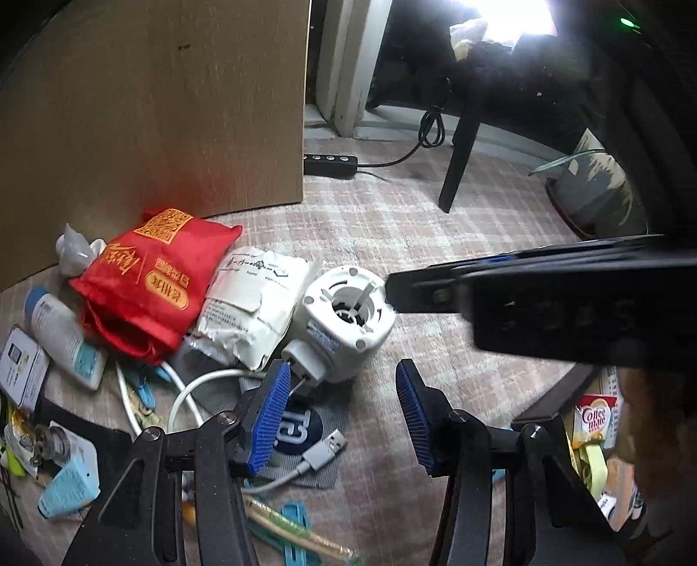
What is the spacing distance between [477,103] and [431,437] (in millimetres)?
253

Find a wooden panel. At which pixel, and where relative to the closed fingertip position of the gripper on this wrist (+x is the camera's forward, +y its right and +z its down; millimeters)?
(165,109), offset (-11, -124, -159)

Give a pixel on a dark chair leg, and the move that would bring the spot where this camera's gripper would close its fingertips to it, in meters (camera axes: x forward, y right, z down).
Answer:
(461, 152), offset (0.085, 0.110, -0.166)

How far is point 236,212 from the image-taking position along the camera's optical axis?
8.29 inches

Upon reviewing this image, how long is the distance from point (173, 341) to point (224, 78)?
0.559 ft

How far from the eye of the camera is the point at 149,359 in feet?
0.40

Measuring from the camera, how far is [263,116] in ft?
0.50

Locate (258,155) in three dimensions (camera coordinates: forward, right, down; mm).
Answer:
(178, -67, -102)

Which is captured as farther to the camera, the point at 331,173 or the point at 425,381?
the point at 331,173

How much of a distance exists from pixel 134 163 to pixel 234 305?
14.7 centimetres

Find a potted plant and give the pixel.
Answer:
(597, 183)

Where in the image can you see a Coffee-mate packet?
(594,420)

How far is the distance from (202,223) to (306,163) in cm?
12.1

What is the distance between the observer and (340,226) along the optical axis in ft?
0.71

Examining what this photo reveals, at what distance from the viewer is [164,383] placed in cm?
13.8

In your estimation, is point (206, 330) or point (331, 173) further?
point (331, 173)

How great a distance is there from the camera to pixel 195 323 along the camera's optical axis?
145mm

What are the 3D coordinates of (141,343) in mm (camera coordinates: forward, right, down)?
(122, -122, 32)

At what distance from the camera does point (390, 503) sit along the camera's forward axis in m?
0.14

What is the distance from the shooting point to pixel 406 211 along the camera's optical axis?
236 mm

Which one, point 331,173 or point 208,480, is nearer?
point 208,480
